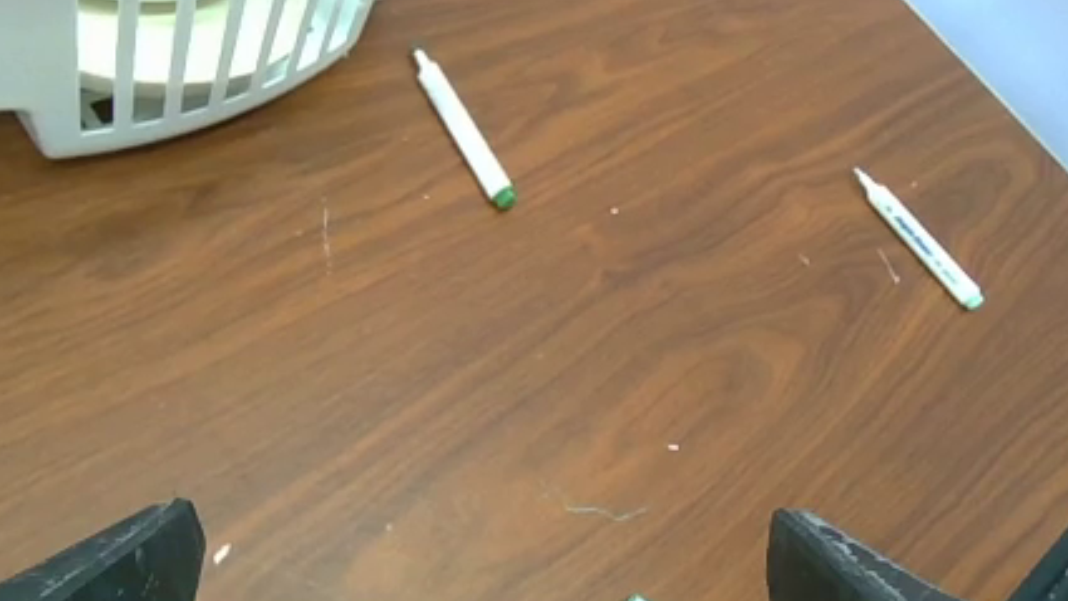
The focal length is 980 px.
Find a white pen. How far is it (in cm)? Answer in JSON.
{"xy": [883, 199], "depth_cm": 61.1}
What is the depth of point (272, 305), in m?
0.435
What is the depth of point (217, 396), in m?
0.406
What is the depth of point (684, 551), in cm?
44.7
